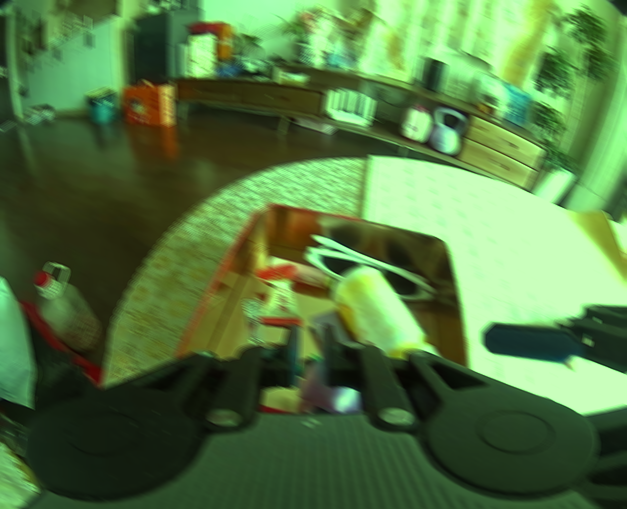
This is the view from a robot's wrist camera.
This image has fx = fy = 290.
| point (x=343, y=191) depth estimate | 16.5 inches. |
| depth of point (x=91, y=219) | 42.1 inches. |
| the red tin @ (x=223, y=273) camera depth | 8.2 inches. |
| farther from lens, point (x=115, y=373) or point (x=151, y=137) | Point (x=151, y=137). |
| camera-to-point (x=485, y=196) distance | 18.9 inches. |
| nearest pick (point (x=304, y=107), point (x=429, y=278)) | Point (x=429, y=278). |
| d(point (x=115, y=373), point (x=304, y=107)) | 68.8 inches. |
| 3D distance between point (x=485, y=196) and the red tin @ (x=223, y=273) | 19.7 inches. |
